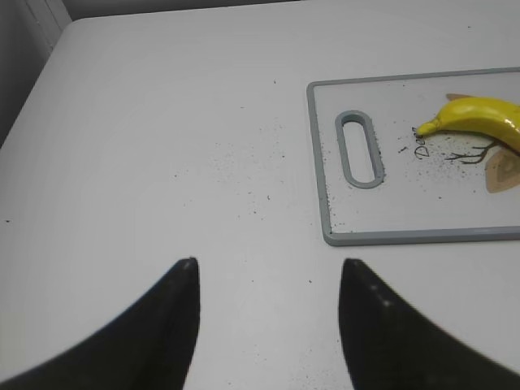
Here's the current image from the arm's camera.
Query: What is the distance between the camera and the board seen at (406, 211)? No need to be exact.
Result: ~37 cm
Query: The board seen at (406, 211) right of the gripper? Reply YES or NO.
Result: YES
